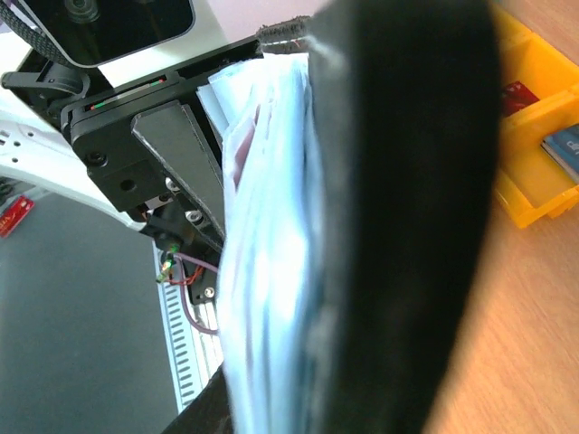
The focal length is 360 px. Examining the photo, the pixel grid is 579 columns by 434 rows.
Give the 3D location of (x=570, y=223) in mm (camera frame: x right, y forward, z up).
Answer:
(374, 465, -12)

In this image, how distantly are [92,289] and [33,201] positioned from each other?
292 millimetres

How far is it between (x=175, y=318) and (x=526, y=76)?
2.188 ft

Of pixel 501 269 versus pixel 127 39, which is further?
pixel 501 269

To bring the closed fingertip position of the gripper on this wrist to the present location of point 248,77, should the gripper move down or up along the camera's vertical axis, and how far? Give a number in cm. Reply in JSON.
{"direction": "up", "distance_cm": 8.3}

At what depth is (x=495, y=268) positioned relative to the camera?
46.5 centimetres

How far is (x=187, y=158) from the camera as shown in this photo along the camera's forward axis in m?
0.121

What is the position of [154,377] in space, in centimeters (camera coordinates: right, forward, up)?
(-19.4, 51.6, -23.9)

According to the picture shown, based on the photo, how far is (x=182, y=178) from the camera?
0.120 metres

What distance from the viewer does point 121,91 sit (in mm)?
142

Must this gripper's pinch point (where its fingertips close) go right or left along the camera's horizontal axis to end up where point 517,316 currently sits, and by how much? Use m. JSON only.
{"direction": "right", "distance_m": 0.285}

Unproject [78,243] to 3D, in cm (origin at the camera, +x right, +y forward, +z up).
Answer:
(-39.1, 66.2, -5.5)

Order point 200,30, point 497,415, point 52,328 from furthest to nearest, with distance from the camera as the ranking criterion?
point 52,328, point 497,415, point 200,30

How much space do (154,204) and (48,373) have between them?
562mm

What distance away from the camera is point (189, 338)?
1.727ft

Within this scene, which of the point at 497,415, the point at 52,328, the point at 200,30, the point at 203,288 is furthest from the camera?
the point at 52,328

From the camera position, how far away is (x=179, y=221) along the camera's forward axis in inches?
18.32

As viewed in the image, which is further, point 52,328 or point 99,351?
point 52,328

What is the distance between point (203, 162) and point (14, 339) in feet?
2.284

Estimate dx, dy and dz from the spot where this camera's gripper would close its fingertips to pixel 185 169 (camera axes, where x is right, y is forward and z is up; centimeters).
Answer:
(-3.5, 2.5, 4.9)

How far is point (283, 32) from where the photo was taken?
0.146 meters

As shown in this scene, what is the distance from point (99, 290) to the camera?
1.987ft

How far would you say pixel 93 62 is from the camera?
0.372 ft

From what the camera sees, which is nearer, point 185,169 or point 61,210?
point 185,169

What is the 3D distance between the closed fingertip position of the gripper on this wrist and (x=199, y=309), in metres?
0.479

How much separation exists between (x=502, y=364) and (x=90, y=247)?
67.0cm

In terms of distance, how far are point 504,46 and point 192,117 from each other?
576 millimetres
